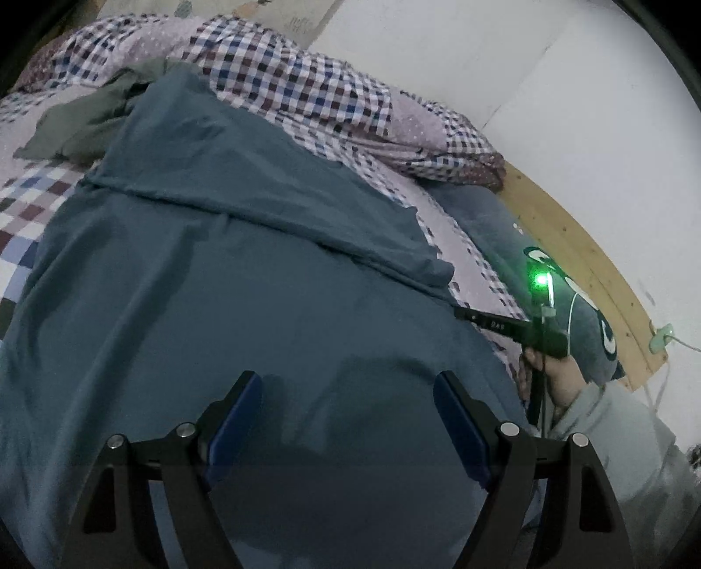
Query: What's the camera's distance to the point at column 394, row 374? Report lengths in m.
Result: 0.191 m
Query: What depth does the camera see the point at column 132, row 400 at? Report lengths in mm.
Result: 92 mm
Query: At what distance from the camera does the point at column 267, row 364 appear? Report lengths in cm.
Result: 14.5 cm
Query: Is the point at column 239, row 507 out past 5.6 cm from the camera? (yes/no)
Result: Yes
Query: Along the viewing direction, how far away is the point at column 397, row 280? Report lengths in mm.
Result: 314 mm
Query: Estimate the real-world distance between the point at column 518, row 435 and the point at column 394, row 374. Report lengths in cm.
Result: 13.1 cm
